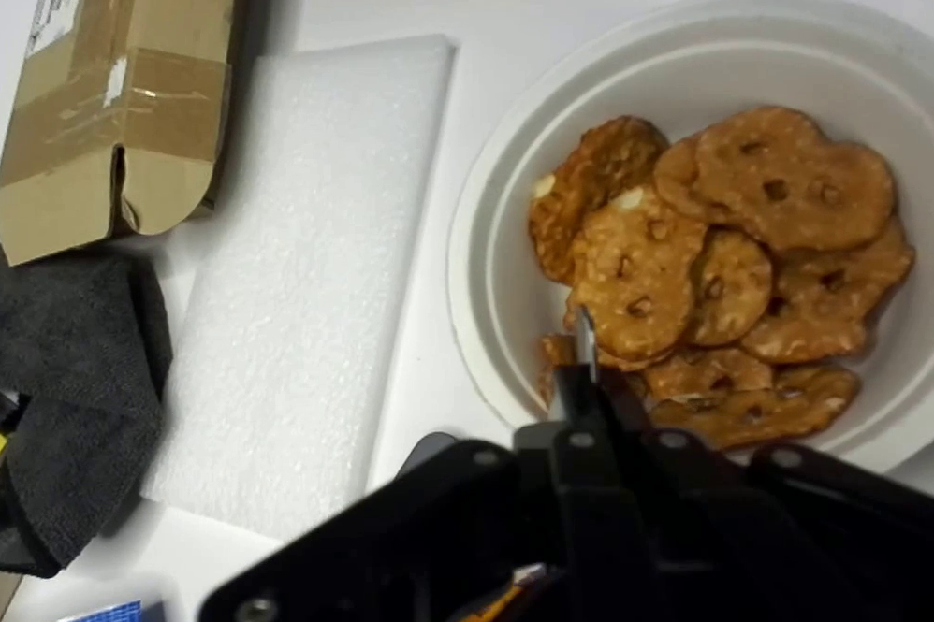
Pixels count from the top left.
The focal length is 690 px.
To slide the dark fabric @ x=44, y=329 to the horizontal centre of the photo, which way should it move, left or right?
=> Right
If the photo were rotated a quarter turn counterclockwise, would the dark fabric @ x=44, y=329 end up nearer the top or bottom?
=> Bottom
